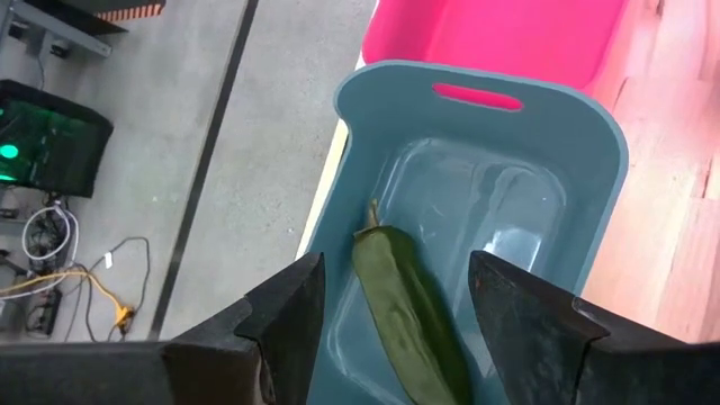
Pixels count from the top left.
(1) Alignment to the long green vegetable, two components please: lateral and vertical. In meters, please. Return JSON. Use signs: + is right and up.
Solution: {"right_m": 0.015, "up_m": -0.070}
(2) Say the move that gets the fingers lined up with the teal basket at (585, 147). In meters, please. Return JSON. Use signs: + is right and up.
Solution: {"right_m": 0.090, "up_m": 0.024}
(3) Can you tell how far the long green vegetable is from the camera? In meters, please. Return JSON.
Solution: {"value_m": 0.210}
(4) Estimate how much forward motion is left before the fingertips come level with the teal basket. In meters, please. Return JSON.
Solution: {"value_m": 0.066}
